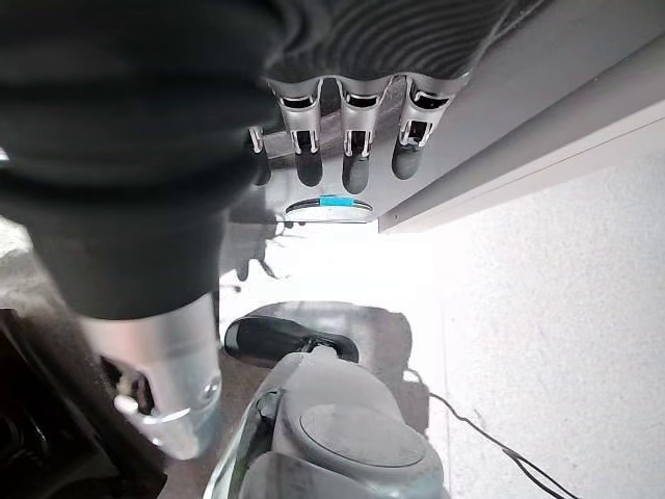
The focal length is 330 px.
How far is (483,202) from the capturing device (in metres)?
0.325

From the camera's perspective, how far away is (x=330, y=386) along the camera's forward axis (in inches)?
8.78

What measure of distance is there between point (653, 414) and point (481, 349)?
379 millimetres

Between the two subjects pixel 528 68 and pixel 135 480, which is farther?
pixel 135 480

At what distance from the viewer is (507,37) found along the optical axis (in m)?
0.146

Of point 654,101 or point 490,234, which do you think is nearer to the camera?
point 654,101

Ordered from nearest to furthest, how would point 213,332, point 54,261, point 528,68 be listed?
1. point 54,261
2. point 213,332
3. point 528,68

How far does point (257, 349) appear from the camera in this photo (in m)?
0.494

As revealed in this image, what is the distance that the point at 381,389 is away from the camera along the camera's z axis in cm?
24.7

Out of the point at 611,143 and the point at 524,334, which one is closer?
the point at 611,143

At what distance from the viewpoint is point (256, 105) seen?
63 millimetres

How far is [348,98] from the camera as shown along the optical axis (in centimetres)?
12.4

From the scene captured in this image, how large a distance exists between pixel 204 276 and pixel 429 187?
1.107 ft

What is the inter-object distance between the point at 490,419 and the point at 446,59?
0.675m

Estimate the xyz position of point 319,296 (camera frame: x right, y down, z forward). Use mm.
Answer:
(5, 56, 583)

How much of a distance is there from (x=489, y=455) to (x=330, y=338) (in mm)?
376

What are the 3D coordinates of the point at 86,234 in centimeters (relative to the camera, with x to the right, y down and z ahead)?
(-4.4, -0.6, 6.2)

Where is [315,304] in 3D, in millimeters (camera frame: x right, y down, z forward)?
(-3, 69, 582)

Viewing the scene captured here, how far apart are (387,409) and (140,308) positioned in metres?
0.175

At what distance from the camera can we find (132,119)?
0.165 feet

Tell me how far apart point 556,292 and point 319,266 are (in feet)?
1.482

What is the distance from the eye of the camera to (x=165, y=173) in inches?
2.37

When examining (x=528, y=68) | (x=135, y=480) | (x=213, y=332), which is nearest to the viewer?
(x=213, y=332)
